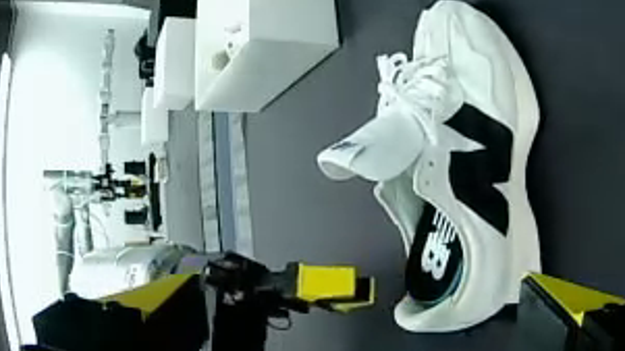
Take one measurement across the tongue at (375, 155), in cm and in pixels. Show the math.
Real size ~ 4.6 cm
Endpoints: (358, 128), (390, 179)
Apparent size = sqrt((390 - 358)**2 + (179 - 128)**2) = 60 px
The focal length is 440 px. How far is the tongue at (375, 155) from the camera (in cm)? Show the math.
Distance from the camera = focal length * real size / apparent size = 440 * 4.6 / 60 = 33.7 cm
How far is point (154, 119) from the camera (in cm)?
250.2
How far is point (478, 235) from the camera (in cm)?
31.4
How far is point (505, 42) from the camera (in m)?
0.355
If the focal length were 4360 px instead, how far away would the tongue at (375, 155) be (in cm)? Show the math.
Distance from the camera = focal length * real size / apparent size = 4360 * 4.6 / 60 = 334.3 cm
